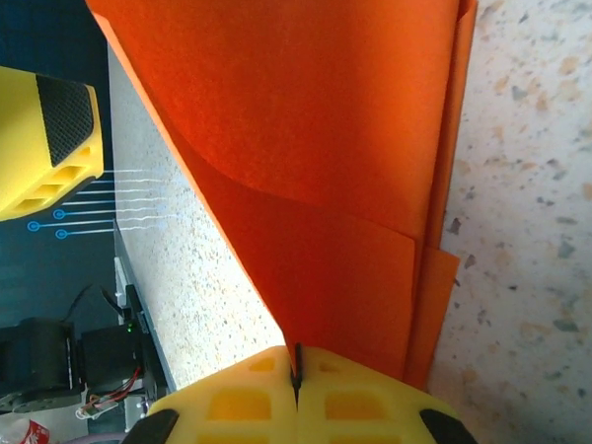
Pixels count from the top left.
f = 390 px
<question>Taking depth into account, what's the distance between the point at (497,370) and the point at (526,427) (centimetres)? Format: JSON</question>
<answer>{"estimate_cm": 1.0}</answer>
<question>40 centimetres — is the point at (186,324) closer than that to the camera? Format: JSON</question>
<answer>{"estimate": true}</answer>
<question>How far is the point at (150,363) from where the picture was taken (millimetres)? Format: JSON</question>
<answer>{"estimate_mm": 393}</answer>
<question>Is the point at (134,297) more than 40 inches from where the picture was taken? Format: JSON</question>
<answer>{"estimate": false}</answer>
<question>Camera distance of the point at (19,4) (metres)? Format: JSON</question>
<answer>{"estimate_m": 0.542}</answer>
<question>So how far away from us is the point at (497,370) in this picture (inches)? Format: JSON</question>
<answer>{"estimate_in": 2.7}</answer>
